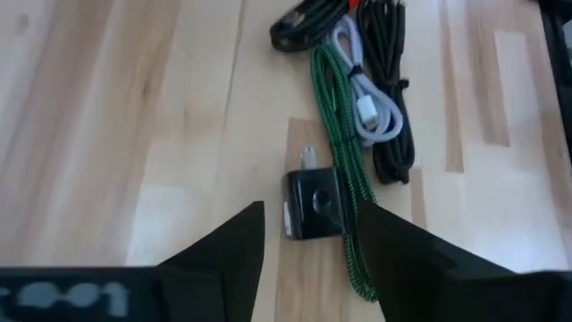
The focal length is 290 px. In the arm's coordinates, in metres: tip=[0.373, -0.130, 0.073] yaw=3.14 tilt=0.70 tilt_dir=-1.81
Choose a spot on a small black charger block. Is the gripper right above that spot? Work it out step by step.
Small black charger block: pixel (315, 205)
Where the gripper would land: (285, 231)
Offset right in the picture ≈ 0.014 m
Offset up in the picture ≈ 0.012 m
Picture right, in the arm's axes = (cos(yaw), sin(yaw)) = (cos(3.14), sin(3.14)) = (-1.000, 0.002)
Picture up, in the arm's axes = (-sin(yaw), cos(yaw)) = (-0.002, -1.000)
Move = offset right × picture right + offset up × picture up = 0.014 × (-1.000, 0.002) + 0.012 × (-0.002, -1.000) = (-0.014, -0.012) m
New position = tip + move = (0.373, -0.130) + (-0.014, -0.012) = (0.359, -0.142) m
Distance to move = √((-0.014)² + (-0.012)²) = 0.018 m
Lined up (within 0.02 m)? 0.018 < 0.02, so yes
